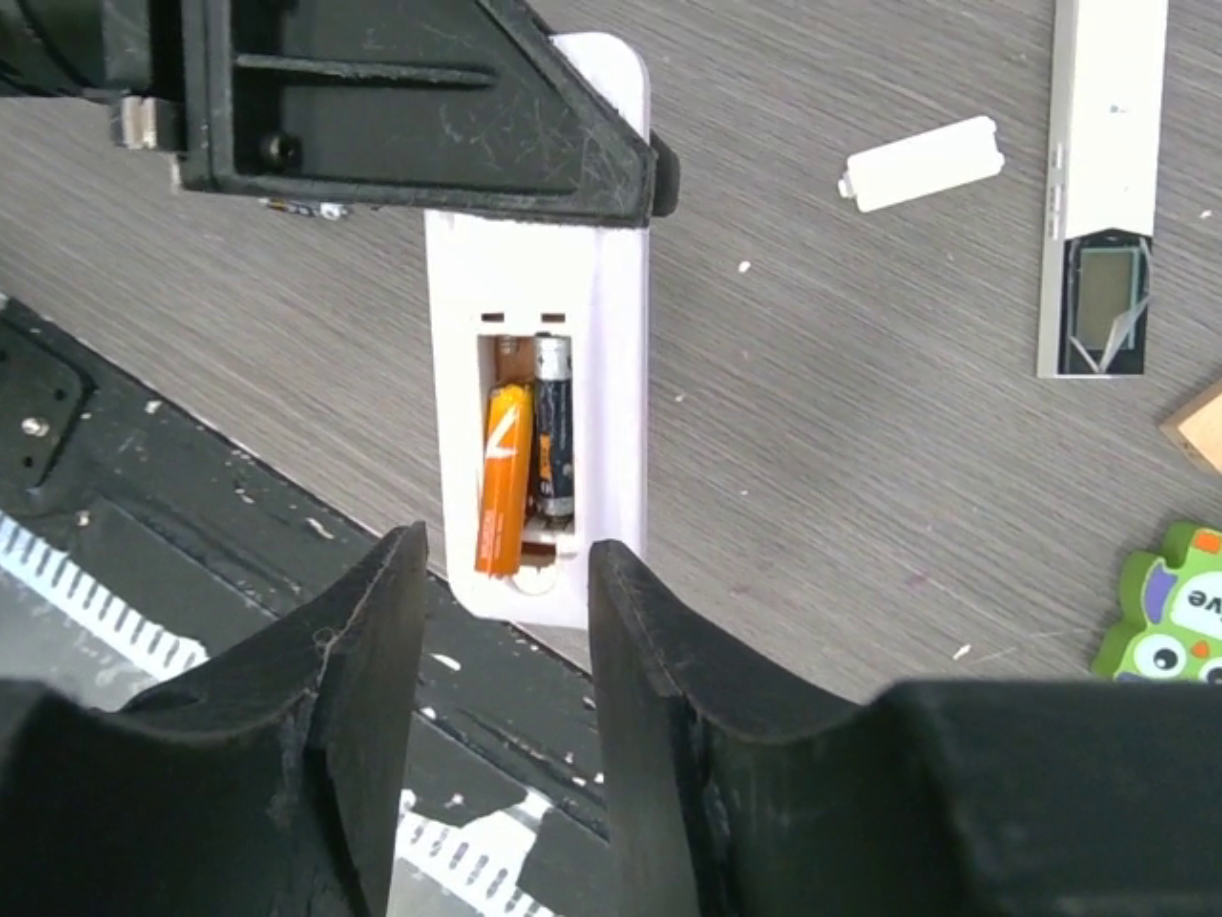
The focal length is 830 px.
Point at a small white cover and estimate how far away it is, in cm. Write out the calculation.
Location: (917, 163)
Opposite edges: (910, 135), (928, 194)
Apparent span = √((928 − 910)² + (194 − 135)²) = 62 px
Physical span ≈ 2.5 cm
Distance = focal length × physical span ÷ apparent span = 830 × 2.5 ÷ 62 = 33.5 cm
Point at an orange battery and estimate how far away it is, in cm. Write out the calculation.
Location: (505, 478)
Opposite edges: (497, 575), (513, 383)
Apparent span = √((513 − 497)² + (575 − 383)²) = 193 px
Physical span ≈ 4.4 cm
Distance = focal length × physical span ÷ apparent span = 830 × 4.4 ÷ 193 = 18.9 cm
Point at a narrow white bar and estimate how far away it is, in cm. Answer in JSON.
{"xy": [1104, 115], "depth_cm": 30.1}
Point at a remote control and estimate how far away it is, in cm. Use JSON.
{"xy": [537, 268], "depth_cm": 17.3}
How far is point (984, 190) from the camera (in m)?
0.33
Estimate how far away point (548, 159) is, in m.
0.15
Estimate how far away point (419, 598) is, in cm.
14.0
